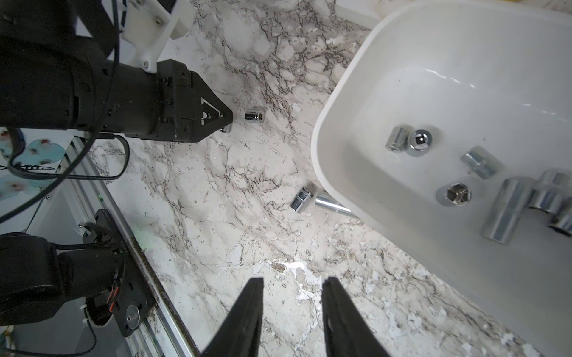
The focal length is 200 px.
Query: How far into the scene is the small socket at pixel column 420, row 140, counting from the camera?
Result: 17.9 cm
